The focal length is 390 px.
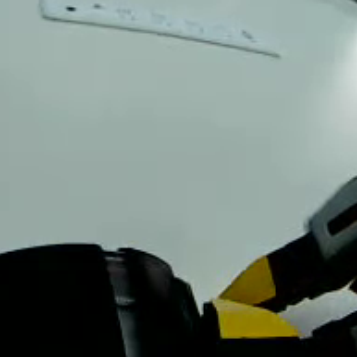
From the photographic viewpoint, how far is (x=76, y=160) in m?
0.230

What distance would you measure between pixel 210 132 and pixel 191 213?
8.6cm

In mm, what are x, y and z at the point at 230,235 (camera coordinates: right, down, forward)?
(32, 35, 238)

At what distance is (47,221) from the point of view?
19.3 centimetres

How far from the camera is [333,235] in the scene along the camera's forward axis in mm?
165

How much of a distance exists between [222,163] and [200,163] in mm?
19

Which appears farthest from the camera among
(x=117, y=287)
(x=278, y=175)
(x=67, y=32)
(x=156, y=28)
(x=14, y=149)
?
(x=156, y=28)

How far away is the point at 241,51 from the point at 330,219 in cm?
31.8

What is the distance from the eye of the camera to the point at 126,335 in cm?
8.3

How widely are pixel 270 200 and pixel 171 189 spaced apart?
7.7 centimetres

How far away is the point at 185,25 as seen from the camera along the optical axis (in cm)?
43.3

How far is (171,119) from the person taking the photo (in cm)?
29.3

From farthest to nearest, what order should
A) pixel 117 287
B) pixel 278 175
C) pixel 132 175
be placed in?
pixel 278 175 → pixel 132 175 → pixel 117 287

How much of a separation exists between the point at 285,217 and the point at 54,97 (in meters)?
0.182

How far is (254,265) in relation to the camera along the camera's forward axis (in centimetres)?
17.7

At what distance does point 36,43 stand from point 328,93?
34.4cm

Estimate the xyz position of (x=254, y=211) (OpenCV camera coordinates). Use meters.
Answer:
(0.051, 0.023, 0.260)

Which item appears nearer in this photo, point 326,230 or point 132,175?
point 326,230

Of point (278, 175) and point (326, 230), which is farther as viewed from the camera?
point (278, 175)

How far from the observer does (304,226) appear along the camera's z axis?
0.889 feet

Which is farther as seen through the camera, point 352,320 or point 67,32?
point 67,32

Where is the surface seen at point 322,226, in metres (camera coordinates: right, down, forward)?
(0.065, 0.023, 0.169)

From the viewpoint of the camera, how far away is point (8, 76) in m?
0.256
